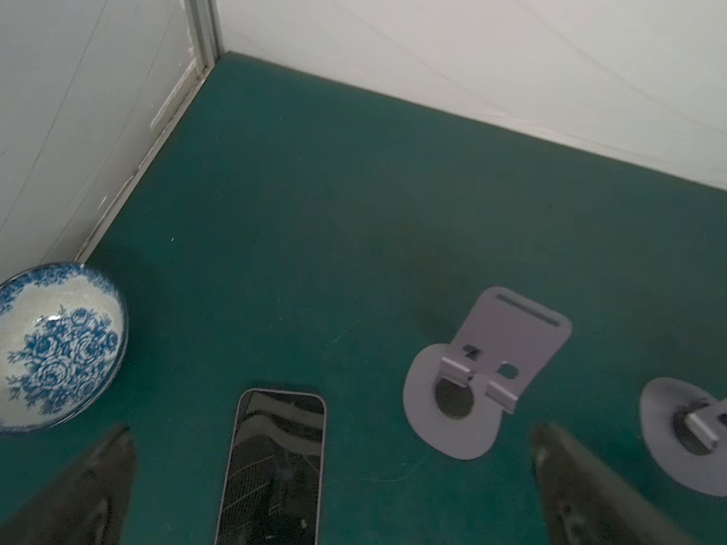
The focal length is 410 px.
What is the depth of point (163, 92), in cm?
49.9
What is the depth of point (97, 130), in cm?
41.7
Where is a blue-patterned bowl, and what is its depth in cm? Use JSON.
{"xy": [39, 348], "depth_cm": 33.9}
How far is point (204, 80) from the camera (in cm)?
52.8
